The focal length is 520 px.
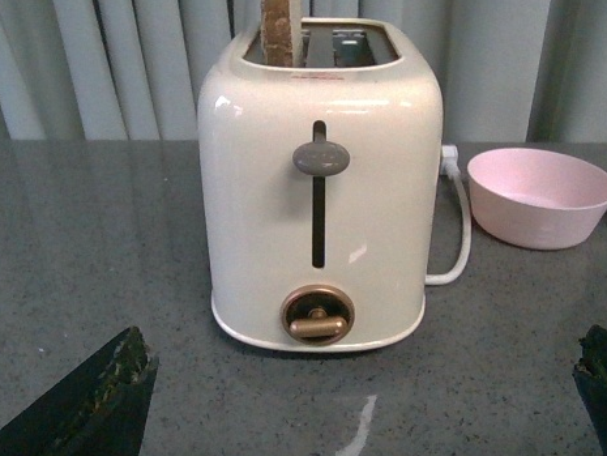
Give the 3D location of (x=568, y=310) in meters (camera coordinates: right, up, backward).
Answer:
(0.179, -0.055, -0.348)

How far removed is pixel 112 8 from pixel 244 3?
0.456 feet

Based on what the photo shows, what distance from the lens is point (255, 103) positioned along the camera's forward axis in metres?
0.236

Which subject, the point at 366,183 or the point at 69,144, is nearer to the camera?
the point at 366,183

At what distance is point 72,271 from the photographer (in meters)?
0.392

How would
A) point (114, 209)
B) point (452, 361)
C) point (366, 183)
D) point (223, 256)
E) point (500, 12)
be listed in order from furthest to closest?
point (500, 12)
point (114, 209)
point (452, 361)
point (223, 256)
point (366, 183)

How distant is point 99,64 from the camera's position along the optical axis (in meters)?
0.580

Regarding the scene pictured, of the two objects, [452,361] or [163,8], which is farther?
[163,8]

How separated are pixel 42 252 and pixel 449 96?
1.531 ft

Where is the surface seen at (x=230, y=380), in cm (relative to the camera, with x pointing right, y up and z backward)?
(-4.1, -8.6, -29.5)

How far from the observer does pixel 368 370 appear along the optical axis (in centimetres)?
30.2

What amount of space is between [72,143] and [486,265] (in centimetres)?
48.2

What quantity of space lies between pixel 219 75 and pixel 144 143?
0.384 meters

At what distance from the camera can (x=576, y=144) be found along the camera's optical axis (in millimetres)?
615

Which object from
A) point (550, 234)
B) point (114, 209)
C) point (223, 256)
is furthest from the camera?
point (114, 209)

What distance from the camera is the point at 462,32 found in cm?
57.3

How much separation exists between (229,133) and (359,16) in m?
0.384

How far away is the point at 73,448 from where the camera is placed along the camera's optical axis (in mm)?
72

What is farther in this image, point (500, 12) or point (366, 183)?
point (500, 12)

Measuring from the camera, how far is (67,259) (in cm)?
40.4

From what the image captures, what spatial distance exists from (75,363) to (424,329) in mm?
214

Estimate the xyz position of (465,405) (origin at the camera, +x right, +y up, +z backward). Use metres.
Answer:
(0.087, -0.096, -0.279)

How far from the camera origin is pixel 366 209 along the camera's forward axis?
0.253 metres
